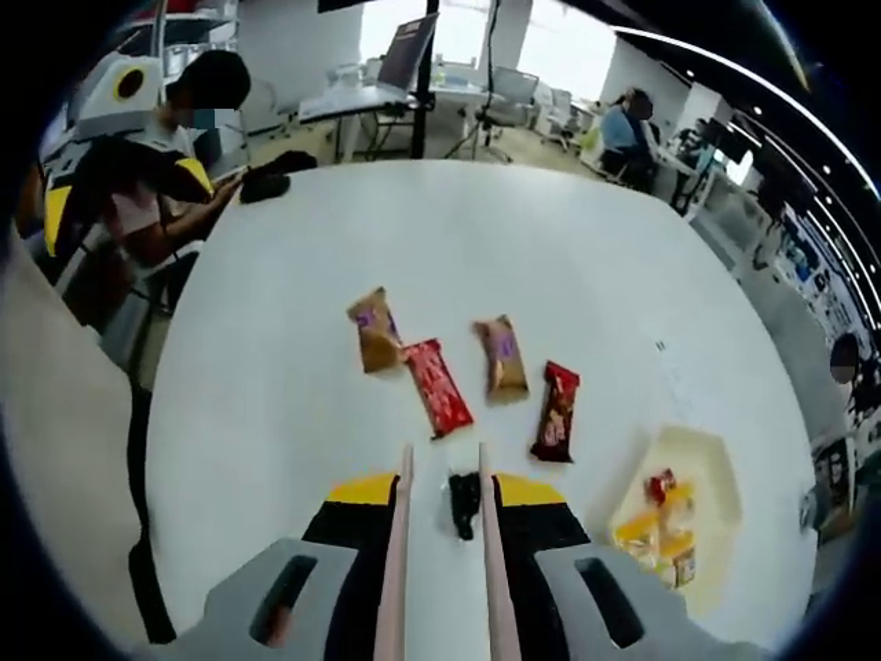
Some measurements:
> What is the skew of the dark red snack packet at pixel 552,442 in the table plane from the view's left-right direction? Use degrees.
71
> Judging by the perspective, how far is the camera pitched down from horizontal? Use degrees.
53
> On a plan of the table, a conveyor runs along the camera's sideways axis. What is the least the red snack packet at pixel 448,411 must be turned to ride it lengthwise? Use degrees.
68
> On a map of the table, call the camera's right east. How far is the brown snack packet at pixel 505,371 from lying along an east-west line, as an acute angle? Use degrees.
83
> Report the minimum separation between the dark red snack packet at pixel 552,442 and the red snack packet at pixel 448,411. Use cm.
5
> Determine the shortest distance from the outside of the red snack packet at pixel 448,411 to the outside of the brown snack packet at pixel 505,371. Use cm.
2
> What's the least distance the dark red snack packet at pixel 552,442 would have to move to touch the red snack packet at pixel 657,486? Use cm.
9
